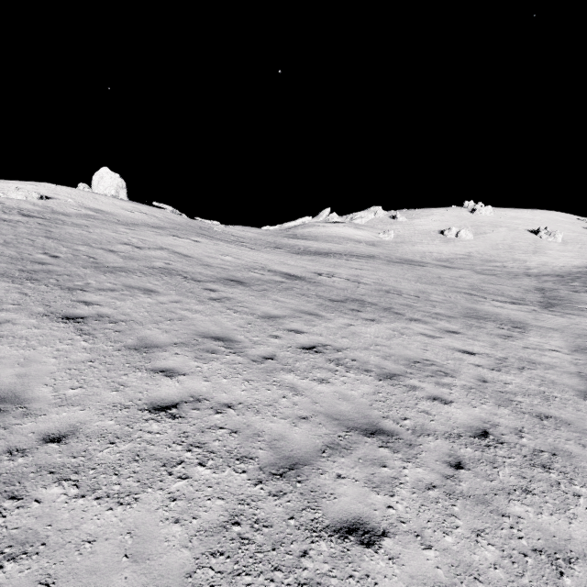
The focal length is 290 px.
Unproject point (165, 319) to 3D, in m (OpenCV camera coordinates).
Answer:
(-3.51, 0.72, 8.05)

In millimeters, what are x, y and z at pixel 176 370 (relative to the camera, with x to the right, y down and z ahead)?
(-2338, 1531, 5867)

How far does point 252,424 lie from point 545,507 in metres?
4.41

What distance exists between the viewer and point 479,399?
6.96 meters

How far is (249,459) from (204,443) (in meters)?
0.71

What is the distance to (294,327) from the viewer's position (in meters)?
9.21

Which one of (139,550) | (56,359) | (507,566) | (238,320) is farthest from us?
(238,320)

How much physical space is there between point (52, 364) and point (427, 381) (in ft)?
26.5

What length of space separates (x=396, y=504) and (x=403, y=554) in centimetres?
62

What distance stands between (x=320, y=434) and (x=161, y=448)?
242cm

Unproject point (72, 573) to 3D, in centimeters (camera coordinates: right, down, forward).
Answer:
(-193, 246, 257)

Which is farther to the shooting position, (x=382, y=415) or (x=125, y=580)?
(x=382, y=415)

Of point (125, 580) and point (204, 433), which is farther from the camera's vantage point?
point (204, 433)

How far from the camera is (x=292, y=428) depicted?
4883 millimetres

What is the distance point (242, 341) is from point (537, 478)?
6274 mm

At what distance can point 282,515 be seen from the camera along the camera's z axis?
11.3 ft

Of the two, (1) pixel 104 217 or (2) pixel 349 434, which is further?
(1) pixel 104 217

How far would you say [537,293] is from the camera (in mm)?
27047

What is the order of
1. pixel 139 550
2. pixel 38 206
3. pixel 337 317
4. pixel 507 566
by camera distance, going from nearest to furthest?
pixel 139 550 → pixel 507 566 → pixel 337 317 → pixel 38 206

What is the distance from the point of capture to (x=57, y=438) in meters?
3.84

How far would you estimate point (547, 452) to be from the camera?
5.45m

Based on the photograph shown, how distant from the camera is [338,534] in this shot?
3.32 meters

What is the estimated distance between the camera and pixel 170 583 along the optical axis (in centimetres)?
263
